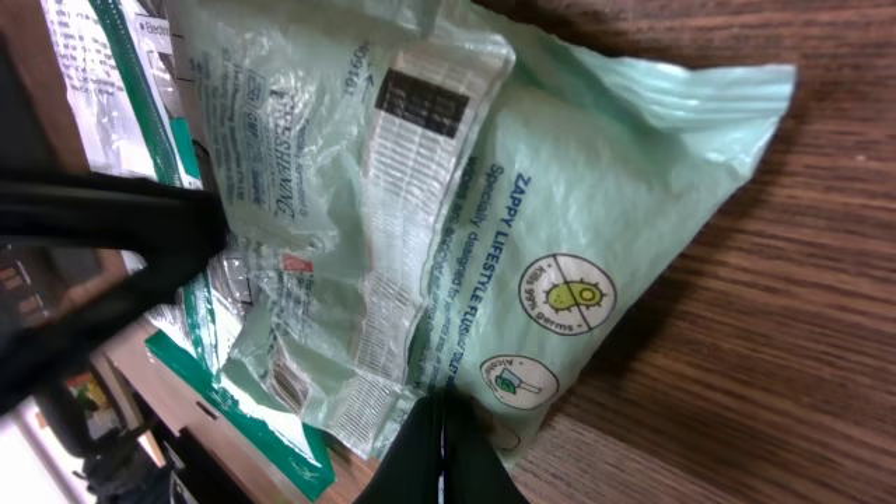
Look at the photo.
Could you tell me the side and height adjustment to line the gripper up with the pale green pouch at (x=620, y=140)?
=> Right by 0.9 in; up by 2.4 in.
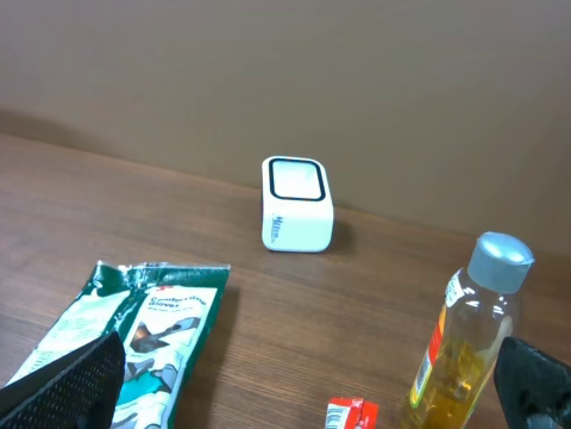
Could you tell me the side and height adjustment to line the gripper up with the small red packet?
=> Right by 1.1 in; down by 5.9 in.
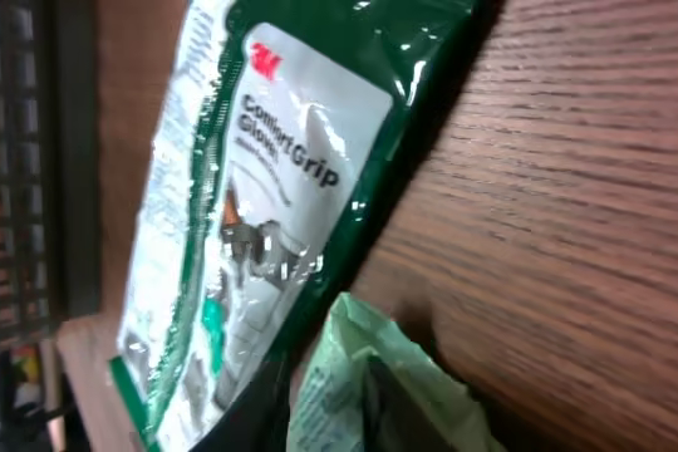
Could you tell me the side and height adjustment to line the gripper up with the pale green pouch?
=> Right by 0.3 in; up by 0.3 in.
